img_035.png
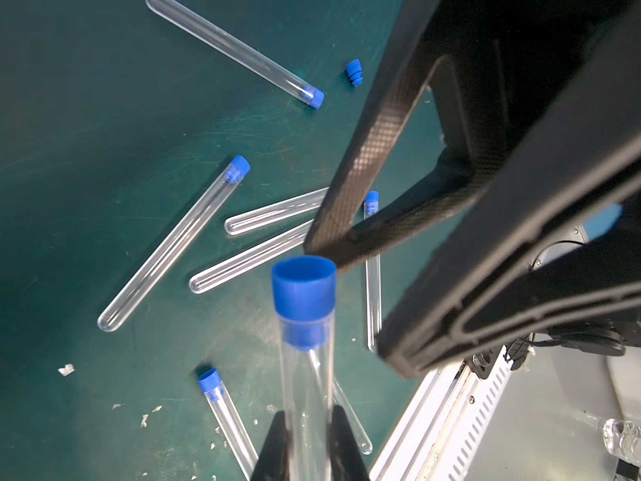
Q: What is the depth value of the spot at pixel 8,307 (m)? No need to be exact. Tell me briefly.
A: The camera is 0.15 m from the spot at pixel 8,307.
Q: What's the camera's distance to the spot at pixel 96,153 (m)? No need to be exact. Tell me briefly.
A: 0.18 m from the camera.
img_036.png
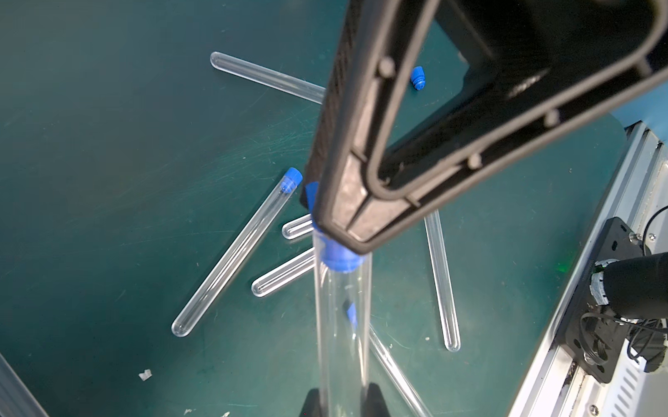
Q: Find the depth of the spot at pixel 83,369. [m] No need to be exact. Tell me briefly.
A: About 0.19 m.
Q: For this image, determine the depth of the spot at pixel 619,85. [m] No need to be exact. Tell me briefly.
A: Roughly 0.05 m.
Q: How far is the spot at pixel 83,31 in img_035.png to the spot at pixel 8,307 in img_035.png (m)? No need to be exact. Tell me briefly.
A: It's about 0.18 m.
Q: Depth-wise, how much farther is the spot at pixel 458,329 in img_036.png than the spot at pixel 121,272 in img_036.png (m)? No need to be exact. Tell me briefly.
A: Around 0.05 m, I think.
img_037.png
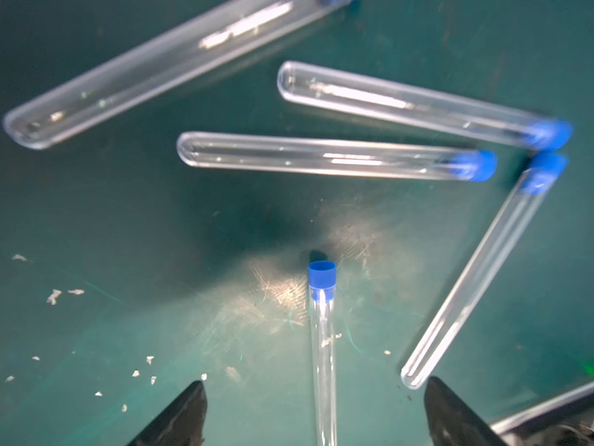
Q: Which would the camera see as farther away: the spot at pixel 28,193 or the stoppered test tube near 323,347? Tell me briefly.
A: It's the stoppered test tube near 323,347.
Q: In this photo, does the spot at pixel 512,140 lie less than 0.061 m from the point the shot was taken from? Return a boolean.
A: false
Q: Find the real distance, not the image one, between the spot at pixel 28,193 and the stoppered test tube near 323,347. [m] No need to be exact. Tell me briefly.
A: My estimate is 0.17 m.
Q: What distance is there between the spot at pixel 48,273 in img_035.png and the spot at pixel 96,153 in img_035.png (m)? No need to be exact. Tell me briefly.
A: Estimated: 0.08 m.
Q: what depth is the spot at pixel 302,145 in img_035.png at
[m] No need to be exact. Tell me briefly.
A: Estimated at 0.27 m.
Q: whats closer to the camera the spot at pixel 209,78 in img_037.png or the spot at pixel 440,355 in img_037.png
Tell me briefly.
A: The spot at pixel 209,78 in img_037.png, it seems.
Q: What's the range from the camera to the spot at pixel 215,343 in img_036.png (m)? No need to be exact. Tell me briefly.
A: Around 0.21 m.
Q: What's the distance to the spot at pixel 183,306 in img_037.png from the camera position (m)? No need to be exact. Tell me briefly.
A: It's roughly 0.14 m from the lens.
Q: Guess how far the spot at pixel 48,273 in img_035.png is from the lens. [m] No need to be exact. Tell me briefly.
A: The depth is 0.17 m.
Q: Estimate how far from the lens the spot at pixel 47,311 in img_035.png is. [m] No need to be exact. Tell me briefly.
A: 0.16 m or so.
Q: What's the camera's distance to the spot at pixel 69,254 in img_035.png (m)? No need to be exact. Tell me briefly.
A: 0.17 m or so.
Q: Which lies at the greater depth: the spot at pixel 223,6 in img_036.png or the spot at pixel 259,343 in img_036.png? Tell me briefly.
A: The spot at pixel 223,6 in img_036.png is the more distant one.
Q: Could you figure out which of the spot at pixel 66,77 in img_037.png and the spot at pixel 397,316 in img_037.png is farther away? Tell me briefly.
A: The spot at pixel 397,316 in img_037.png lies farther out.
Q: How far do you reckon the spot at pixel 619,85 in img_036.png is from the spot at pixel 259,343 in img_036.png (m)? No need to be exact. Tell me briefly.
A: It comes to 0.23 m.
